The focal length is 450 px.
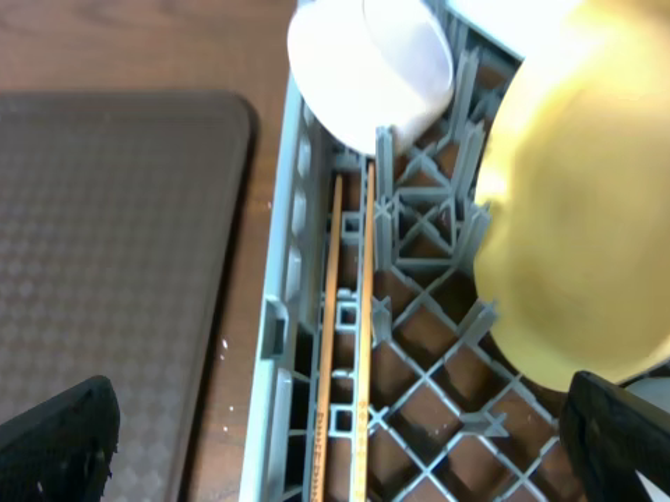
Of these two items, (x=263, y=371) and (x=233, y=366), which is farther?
(x=233, y=366)

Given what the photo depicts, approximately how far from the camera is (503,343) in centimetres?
25.9

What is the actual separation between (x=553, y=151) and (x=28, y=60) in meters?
0.501

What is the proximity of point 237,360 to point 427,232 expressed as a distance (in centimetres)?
16.3

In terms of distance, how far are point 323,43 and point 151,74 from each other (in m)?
0.241

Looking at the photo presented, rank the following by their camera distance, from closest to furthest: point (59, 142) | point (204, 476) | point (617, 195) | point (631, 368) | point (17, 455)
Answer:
point (17, 455) < point (631, 368) < point (617, 195) < point (204, 476) < point (59, 142)

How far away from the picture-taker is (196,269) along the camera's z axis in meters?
0.348

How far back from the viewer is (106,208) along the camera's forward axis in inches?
14.89

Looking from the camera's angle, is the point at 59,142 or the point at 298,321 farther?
the point at 59,142

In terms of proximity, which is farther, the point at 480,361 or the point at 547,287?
the point at 480,361

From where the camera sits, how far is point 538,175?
27.6cm

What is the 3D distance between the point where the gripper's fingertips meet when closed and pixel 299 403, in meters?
0.203

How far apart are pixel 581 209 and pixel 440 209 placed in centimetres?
10.6

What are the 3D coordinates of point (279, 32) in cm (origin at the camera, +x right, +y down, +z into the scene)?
(-5.2, -20.8, 42.9)

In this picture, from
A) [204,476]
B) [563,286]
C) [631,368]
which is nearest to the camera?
[631,368]

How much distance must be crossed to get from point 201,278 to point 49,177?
182mm

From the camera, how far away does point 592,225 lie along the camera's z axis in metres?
0.229

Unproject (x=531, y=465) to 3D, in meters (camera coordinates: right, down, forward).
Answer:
(0.119, 0.130, 0.273)

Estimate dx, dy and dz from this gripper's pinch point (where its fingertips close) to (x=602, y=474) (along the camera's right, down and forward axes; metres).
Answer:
(0.051, 0.008, -0.011)

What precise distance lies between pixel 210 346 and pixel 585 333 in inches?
9.45

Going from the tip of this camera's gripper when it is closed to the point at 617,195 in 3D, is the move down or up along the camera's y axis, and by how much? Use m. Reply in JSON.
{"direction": "up", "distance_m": 0.060}

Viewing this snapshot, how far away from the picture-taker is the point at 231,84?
0.412 metres

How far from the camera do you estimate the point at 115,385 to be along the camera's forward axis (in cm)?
32.1

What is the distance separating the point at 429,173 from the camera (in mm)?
342

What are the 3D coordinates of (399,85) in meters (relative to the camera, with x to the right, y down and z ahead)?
(0.038, -0.096, 0.263)

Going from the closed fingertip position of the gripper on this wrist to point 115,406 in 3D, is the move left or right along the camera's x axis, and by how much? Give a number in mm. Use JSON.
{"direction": "left", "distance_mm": 46}

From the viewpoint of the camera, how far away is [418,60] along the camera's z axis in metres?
0.279
